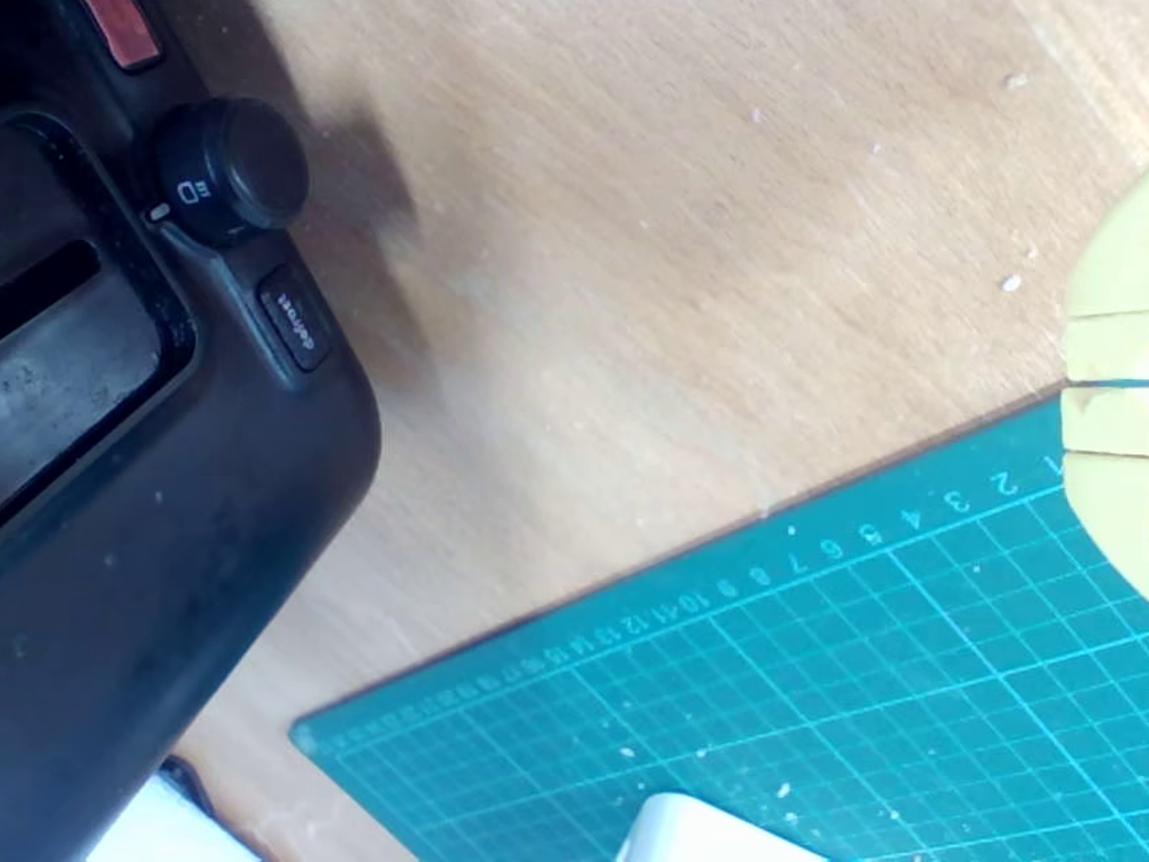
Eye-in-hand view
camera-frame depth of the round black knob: 25.9 centimetres
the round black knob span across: 4.0 centimetres
